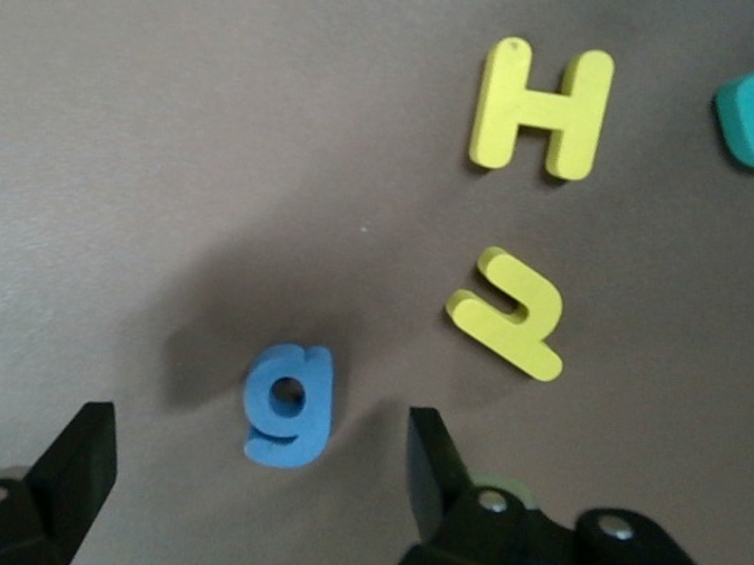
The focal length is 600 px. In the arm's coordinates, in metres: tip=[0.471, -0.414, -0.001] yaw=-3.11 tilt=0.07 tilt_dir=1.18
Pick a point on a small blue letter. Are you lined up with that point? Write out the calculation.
Small blue letter: pixel (288, 435)
Going straight down, the gripper lands at: (260, 444)
Error right in the picture ~ 0.007 m
Error up in the picture ~ 0.004 m
Picture right, in the arm's axes = (cos(yaw), sin(yaw)) = (cos(-3.11), sin(-3.11)) = (-1.000, -0.032)
Picture up, in the arm's axes = (-sin(yaw), cos(yaw)) = (0.032, -1.000)
Move = error right * picture right + error up * picture up = 0.007 * (-1.000, -0.032) + 0.004 * (0.032, -1.000) = (-0.007, -0.004) m
Target = tip + move = (0.471, -0.414) + (-0.007, -0.004) = (0.464, -0.418) m
Distance to move = sqrt((-0.007)**2 + (-0.004)**2) = 0.008 m
Lined up (within 0.02 m)? 0.008 < 0.02, so yes
